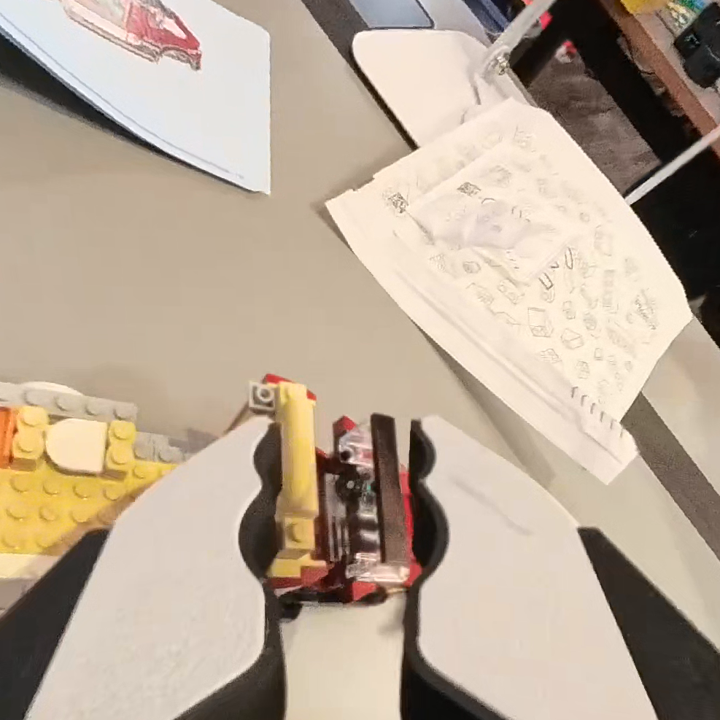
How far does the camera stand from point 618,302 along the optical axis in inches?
15.53

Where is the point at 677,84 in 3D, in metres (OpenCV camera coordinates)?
(0.674, -0.552, 1.391)

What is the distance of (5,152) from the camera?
0.24m

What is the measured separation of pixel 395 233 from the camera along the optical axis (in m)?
0.33

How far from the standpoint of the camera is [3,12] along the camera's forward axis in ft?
0.79

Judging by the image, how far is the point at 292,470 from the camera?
6.00 inches

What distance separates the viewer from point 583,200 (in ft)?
1.31

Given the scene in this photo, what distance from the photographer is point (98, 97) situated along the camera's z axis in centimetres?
26.4

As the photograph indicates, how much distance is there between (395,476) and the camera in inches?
7.22

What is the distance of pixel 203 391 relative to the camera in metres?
0.23
